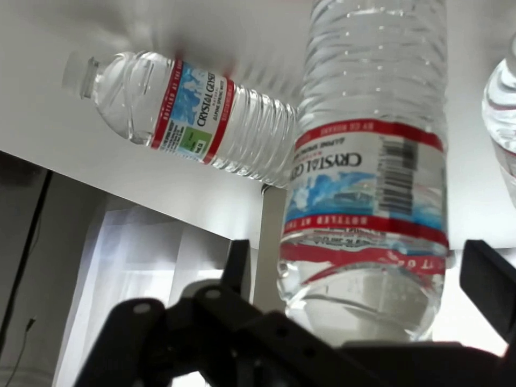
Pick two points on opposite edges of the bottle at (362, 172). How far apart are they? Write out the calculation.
Actual span ≈ 5.8 cm
Opposite edges: (291, 172), (445, 172)
Span in the image = 445 − 291 = 154 px
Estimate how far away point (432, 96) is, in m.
0.15
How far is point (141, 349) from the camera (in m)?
0.09
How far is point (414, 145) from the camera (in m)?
0.14
